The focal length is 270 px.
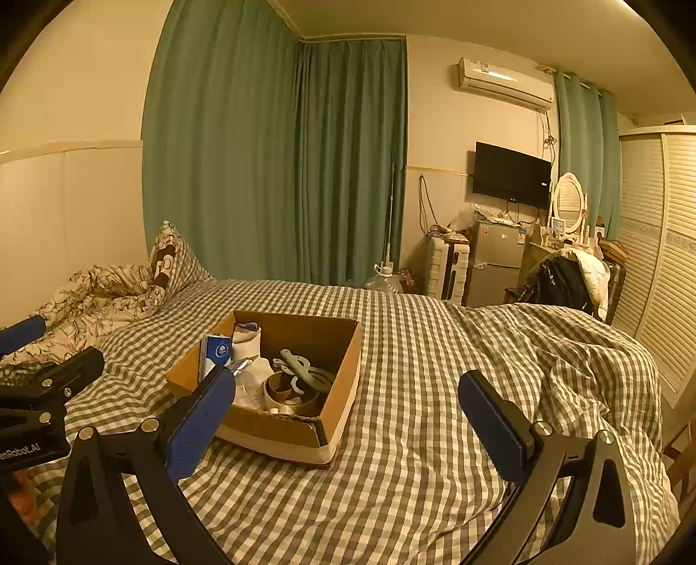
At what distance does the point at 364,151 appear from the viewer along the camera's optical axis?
2022mm

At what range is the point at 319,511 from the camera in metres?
0.217

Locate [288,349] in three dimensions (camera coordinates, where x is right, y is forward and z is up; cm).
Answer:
(-9.5, 42.0, -9.3)

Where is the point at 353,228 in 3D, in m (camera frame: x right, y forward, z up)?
(0.053, 2.248, 0.536)

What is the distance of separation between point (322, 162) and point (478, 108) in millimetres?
1451

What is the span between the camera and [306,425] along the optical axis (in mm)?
227

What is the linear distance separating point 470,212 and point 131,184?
2207mm

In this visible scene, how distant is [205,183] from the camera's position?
3.508 feet

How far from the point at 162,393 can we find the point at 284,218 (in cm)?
190.8

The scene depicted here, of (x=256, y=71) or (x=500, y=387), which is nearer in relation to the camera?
(x=500, y=387)

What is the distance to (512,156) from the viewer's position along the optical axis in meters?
1.687

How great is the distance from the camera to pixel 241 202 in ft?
4.628

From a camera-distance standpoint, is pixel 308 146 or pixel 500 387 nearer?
pixel 500 387

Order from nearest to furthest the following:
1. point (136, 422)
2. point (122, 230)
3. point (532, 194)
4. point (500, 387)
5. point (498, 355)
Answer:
point (136, 422) → point (500, 387) → point (498, 355) → point (122, 230) → point (532, 194)

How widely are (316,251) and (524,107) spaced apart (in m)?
2.379

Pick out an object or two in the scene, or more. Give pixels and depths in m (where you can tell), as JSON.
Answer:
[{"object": "wardrobe", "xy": [661, 260]}, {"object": "tape roll", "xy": [289, 398], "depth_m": 0.353}, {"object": "small fridge", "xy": [496, 260], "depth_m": 1.708}, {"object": "suitcase", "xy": [448, 270], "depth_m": 1.767}, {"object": "cluttered chair", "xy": [565, 278], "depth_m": 0.962}]

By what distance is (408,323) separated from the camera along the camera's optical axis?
1.870 ft

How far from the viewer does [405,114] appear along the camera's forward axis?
1831mm
